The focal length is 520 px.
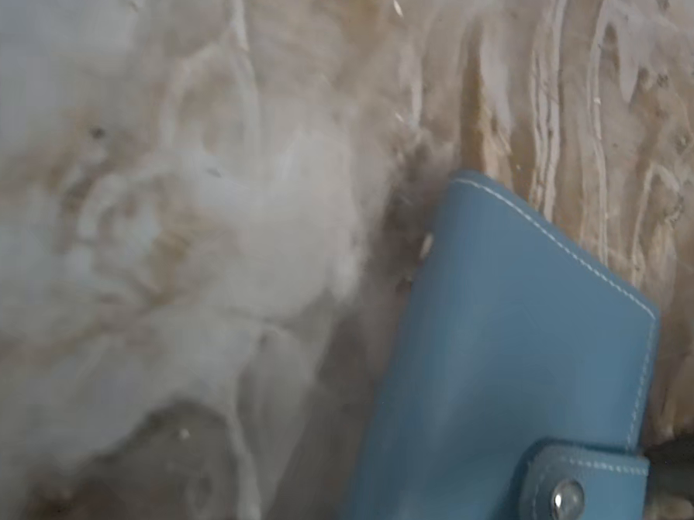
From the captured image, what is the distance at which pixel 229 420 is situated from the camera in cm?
10.3

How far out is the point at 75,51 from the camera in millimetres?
99

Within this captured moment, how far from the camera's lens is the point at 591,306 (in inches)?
4.45

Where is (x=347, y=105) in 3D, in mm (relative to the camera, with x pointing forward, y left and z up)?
(113, -1, 30)

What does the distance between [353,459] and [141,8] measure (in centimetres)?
8.6

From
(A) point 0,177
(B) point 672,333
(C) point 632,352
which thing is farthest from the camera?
(B) point 672,333

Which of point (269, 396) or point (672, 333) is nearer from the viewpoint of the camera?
point (269, 396)

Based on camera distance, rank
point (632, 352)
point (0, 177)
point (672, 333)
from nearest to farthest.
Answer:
point (0, 177)
point (632, 352)
point (672, 333)

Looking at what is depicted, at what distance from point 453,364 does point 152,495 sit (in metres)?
0.05

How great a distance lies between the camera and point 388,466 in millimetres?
95

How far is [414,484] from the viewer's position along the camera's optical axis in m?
0.10

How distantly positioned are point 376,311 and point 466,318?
21mm

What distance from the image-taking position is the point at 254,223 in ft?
0.35

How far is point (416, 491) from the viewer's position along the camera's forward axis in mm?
95

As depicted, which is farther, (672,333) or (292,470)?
(672,333)

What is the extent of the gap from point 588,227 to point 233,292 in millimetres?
92

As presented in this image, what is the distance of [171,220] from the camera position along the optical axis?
10.2cm

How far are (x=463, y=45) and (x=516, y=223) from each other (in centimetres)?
4.5

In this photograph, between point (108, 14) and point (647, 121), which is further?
point (647, 121)

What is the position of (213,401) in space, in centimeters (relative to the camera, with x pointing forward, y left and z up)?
(10.2, 2.2, -2.4)

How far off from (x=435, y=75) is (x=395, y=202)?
3.0 cm

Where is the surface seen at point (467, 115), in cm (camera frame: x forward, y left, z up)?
(12.2, -2.9, 3.2)

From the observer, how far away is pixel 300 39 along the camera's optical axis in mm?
110
